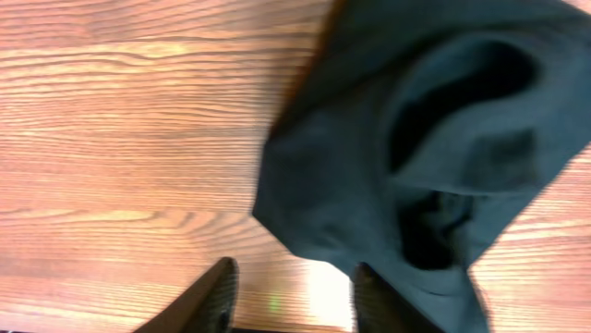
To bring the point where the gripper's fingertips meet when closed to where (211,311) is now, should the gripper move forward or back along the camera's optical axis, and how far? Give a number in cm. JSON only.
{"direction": "back", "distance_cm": 2.5}

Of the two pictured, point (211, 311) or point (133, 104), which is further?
point (133, 104)

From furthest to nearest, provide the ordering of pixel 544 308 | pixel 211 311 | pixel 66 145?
1. pixel 544 308
2. pixel 66 145
3. pixel 211 311

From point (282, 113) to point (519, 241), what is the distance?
245 millimetres

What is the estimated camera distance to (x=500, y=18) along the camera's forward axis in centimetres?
17.3

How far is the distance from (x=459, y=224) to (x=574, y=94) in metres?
0.103

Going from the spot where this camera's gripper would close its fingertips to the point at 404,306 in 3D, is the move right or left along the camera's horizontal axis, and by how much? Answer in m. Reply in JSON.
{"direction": "right", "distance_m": 0.024}

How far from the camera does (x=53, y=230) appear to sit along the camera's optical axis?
1.140 feet

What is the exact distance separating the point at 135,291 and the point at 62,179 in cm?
17.9

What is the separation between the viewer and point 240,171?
270mm

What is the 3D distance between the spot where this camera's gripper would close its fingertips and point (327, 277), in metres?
0.252

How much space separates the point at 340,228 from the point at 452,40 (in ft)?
0.425

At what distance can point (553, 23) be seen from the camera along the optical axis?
0.571 ft

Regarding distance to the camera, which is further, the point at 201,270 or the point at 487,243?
the point at 201,270

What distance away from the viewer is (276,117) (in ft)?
0.778

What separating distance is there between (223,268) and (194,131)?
192mm

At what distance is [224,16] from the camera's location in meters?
0.203

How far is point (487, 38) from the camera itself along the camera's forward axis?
15.5 centimetres

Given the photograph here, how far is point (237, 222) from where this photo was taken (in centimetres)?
30.3

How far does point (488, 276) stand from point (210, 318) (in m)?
0.322

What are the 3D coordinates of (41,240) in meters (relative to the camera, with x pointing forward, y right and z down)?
(0.360, -0.310, 0.088)

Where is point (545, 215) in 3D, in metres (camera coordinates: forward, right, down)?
(0.254, 0.212, 0.041)

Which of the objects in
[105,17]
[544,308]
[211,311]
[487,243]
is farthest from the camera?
[544,308]

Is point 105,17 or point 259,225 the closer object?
point 105,17

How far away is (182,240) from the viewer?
0.328 metres

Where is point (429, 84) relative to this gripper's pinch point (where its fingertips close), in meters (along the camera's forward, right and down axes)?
(0.070, 0.074, -0.079)

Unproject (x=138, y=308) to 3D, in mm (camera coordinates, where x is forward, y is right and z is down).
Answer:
(414, -219, 196)
